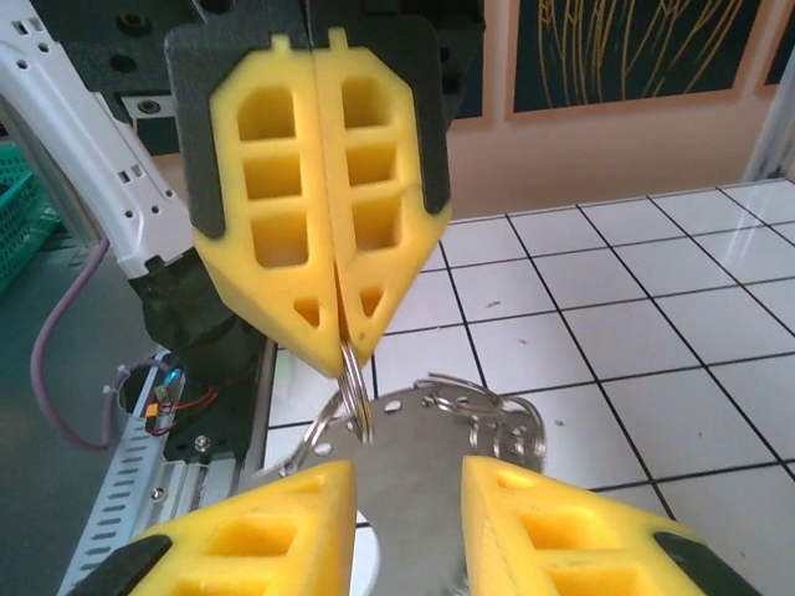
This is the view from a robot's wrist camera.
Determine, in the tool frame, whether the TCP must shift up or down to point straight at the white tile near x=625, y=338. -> Shift down.
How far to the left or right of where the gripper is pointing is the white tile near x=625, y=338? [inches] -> Roughly 8.7 inches right.
